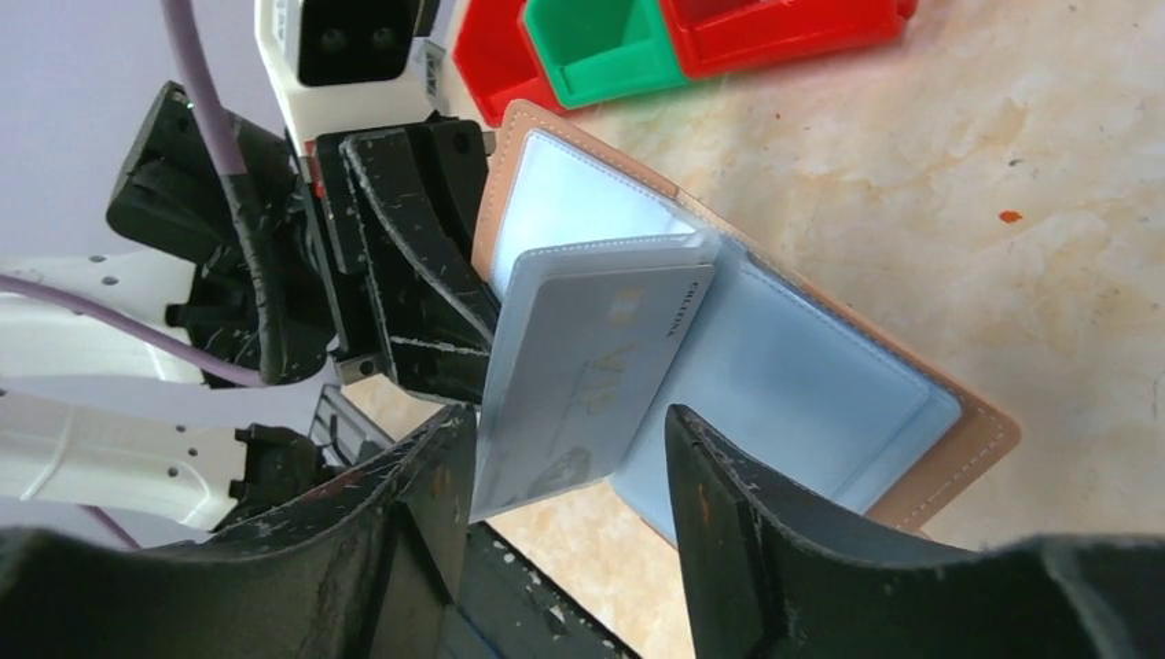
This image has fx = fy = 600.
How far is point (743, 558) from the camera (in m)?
0.09
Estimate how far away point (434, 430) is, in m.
0.12
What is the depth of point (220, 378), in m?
0.33
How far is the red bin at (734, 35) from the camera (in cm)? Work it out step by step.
Physical size ≈ 11.2 cm
Edges: (672, 39), (895, 39)
Apparent size = 895 - 672 = 223 px
Depth = focal length * physical size / apparent size = 600 * 11.2 / 223 = 30.1 cm
